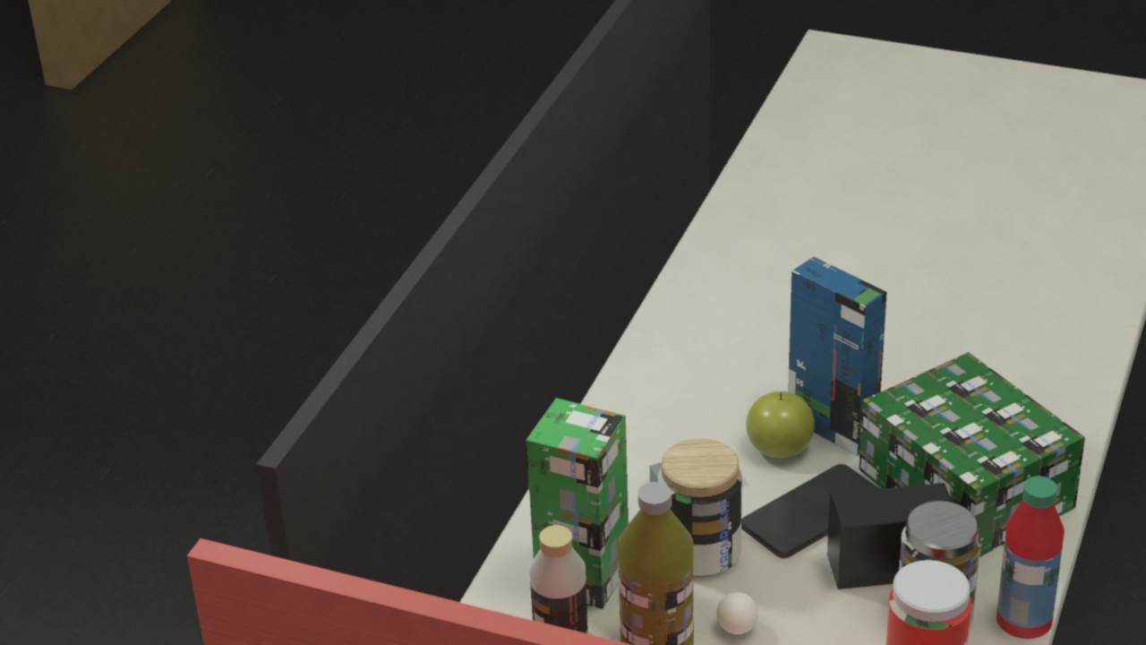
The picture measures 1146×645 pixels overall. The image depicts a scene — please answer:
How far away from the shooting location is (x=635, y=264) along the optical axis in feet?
9.773

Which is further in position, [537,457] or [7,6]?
[7,6]

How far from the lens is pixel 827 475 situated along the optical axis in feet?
7.342

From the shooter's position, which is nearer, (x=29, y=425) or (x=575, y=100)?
(x=575, y=100)

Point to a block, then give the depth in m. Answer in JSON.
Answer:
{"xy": [872, 531], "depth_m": 2.068}

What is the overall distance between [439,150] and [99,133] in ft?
2.366

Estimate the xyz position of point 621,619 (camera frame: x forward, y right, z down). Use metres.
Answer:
(2.005, 0.046, 0.277)

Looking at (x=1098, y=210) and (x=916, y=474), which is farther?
(x=1098, y=210)

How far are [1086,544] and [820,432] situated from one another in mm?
1201

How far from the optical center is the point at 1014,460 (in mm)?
2112

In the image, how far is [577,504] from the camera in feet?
6.664

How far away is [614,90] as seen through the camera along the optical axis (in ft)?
9.025

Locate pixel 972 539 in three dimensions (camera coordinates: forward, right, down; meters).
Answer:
(1.986, 0.370, 0.201)

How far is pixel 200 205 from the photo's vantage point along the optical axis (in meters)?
4.234

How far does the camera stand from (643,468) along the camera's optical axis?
2.270m

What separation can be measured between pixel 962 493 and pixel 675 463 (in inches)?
11.17

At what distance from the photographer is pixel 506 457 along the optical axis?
262.1cm

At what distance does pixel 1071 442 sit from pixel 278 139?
2595 mm
